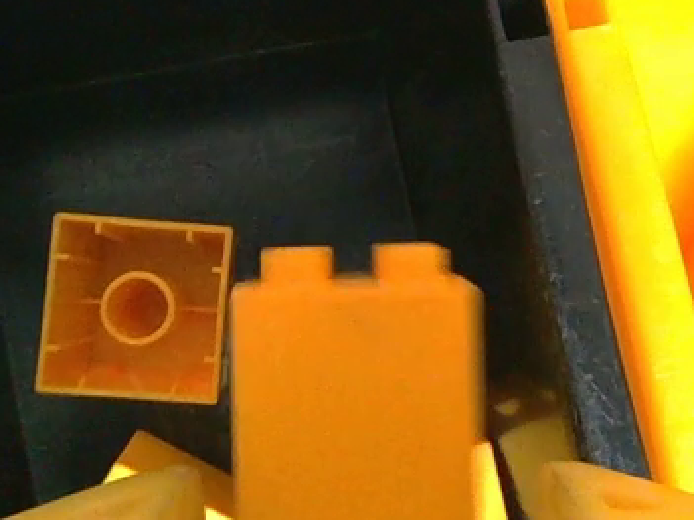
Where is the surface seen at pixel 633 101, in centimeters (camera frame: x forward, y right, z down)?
(11.3, 4.3, -2.4)

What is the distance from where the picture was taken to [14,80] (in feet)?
0.55

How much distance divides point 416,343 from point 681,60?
13.7cm

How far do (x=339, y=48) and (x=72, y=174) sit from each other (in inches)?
2.75

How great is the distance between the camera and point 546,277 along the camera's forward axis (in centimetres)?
11.2

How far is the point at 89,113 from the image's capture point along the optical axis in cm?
17.9

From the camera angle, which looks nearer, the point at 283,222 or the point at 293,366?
the point at 293,366

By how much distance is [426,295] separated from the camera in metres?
0.10

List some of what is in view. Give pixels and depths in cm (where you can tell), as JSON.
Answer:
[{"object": "square yellow-orange brick", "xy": [135, 311], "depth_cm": 14.2}, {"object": "blurred yellow-orange block", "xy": [358, 402]}]

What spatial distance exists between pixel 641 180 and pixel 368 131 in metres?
0.08

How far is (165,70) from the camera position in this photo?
0.18 m

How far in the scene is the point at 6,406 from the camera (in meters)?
0.17

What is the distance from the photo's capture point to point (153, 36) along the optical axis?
0.519 ft

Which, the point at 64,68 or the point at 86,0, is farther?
the point at 64,68

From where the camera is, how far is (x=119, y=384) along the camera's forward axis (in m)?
0.14

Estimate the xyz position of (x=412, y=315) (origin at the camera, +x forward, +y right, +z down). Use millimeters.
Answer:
(99, 8, 7)

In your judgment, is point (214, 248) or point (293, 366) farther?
point (214, 248)

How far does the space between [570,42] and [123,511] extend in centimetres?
8.7
